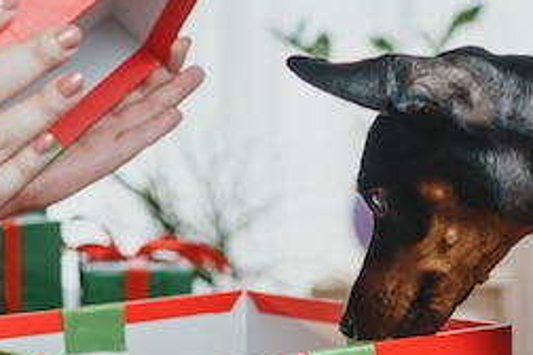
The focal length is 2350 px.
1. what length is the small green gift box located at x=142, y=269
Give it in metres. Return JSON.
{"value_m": 0.12}
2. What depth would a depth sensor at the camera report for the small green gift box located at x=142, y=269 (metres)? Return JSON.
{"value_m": 1.90}
